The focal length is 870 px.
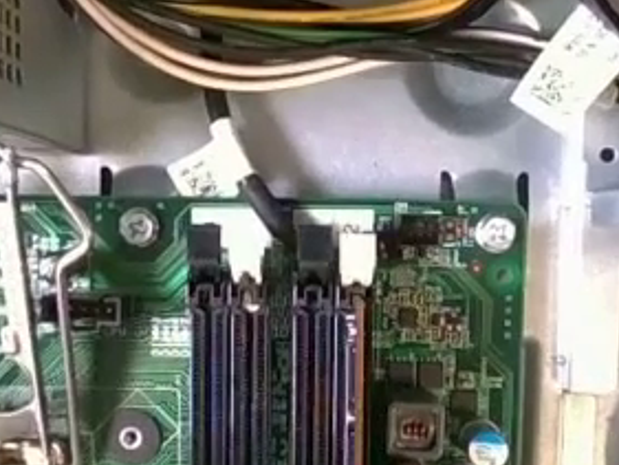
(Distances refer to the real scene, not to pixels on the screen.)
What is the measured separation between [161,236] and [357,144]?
46 mm

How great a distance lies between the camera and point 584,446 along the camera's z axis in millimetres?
190

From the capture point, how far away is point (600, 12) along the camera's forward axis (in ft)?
0.451

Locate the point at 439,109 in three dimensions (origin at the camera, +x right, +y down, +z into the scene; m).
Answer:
(0.027, -0.026, 0.187)

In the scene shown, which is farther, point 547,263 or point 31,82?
point 547,263

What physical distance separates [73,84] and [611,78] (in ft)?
0.339

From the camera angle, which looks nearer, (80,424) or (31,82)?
(31,82)

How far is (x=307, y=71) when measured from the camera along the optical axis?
0.181 metres

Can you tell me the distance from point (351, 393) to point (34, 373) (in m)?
0.060

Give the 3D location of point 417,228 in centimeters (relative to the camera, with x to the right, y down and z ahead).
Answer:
(2.2, -0.1, 17.6)

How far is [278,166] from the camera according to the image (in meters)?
0.185

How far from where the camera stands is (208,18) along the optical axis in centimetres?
17.3

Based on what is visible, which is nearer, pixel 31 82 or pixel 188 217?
pixel 31 82

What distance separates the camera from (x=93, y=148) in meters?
0.186

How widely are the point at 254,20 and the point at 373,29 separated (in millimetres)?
24

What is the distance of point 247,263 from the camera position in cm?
16.3

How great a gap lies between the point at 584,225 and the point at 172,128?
89 mm

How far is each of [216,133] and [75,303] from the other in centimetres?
4.4

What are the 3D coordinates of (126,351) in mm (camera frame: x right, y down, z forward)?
(-38, 25, 177)

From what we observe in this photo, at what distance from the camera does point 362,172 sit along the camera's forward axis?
0.186 m

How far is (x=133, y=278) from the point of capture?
17.6cm
